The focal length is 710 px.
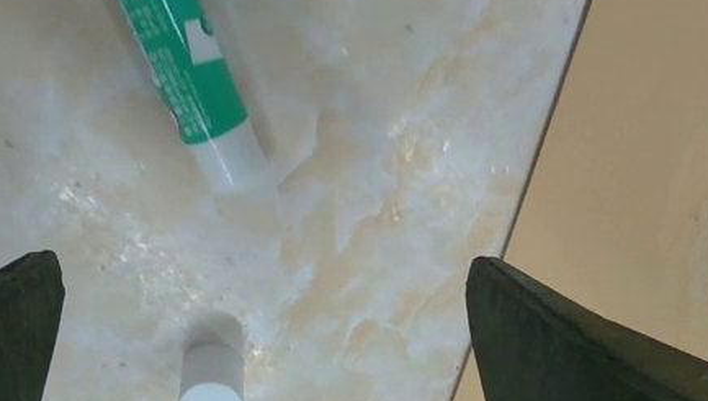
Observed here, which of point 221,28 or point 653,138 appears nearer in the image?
point 221,28

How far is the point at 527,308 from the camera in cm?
11.9

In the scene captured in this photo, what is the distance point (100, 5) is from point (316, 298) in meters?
0.108

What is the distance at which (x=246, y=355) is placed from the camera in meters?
0.228

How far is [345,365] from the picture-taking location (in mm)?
234

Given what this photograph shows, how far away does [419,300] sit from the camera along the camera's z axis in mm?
229

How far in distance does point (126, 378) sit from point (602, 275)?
0.510 feet

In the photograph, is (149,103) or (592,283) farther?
(592,283)

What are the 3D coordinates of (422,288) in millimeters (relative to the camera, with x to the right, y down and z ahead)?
(21, 28, 227)

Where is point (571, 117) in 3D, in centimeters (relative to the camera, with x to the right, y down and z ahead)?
(6.1, -2.4, 21.1)

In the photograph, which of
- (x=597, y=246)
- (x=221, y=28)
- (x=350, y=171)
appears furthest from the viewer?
(x=597, y=246)

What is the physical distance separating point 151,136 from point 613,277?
149 mm

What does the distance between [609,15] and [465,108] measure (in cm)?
4.5

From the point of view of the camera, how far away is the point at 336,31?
0.630 ft

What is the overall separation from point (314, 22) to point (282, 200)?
0.053m

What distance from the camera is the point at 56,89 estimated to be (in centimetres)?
18.6

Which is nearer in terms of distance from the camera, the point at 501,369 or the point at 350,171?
the point at 501,369

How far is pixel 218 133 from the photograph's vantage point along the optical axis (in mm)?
180

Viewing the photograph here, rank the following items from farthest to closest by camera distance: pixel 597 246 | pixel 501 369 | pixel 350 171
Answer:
pixel 597 246, pixel 350 171, pixel 501 369

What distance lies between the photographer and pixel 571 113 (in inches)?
8.27

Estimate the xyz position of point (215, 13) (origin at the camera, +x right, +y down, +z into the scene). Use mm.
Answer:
(-37, -50, 185)

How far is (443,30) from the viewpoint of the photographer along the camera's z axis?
0.645 feet

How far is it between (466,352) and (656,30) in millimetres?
112
